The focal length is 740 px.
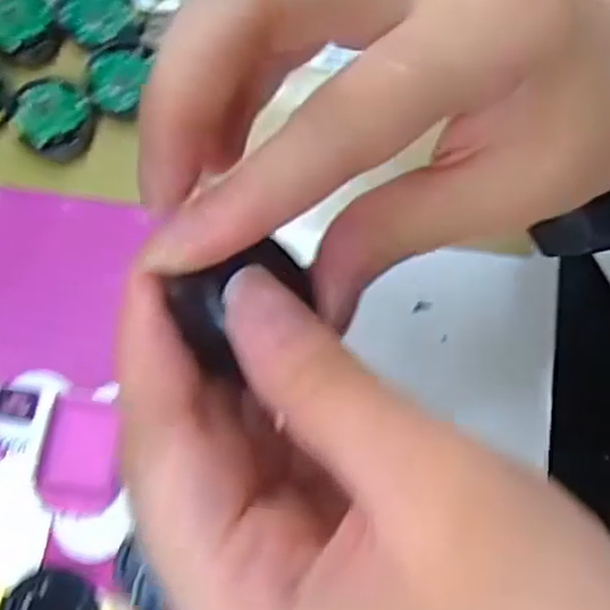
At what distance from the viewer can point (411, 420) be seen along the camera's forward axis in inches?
4.76

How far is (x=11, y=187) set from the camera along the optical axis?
0.904ft

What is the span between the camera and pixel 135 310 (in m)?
0.128

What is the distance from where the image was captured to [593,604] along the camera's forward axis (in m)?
0.111

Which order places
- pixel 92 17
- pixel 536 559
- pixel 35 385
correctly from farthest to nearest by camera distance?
pixel 92 17
pixel 35 385
pixel 536 559

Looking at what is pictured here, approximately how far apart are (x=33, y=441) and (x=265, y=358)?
0.159 metres

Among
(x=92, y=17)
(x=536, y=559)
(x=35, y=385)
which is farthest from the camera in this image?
(x=92, y=17)

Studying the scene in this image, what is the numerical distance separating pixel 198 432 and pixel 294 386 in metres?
0.017

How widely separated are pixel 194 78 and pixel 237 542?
7.4 cm

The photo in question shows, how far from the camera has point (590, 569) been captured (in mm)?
114

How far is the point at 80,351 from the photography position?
10.35 inches

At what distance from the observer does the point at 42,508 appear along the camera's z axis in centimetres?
24.8

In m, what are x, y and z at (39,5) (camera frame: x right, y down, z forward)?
(-0.102, -0.115, 0.287)

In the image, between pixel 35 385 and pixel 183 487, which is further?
pixel 35 385

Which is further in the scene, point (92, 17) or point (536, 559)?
point (92, 17)

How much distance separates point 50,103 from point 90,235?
52 millimetres

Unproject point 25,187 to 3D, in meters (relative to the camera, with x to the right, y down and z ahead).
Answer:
(-0.102, -0.043, 0.276)

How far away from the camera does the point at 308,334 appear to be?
0.425 feet

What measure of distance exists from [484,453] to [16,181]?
217mm

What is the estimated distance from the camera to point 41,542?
24.5 cm

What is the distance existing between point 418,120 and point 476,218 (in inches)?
1.21

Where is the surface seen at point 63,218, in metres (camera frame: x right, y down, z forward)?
(-0.088, -0.031, 0.272)

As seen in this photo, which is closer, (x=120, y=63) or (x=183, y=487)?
(x=183, y=487)
